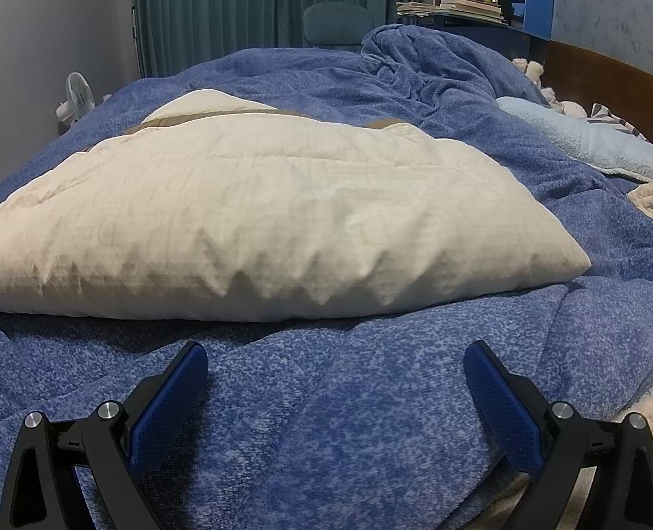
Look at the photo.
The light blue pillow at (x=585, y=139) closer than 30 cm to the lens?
no

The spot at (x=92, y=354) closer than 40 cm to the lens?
yes

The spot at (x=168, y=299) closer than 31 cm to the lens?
yes

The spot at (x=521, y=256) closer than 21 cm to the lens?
yes

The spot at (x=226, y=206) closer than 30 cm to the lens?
yes

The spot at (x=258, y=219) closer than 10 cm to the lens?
no

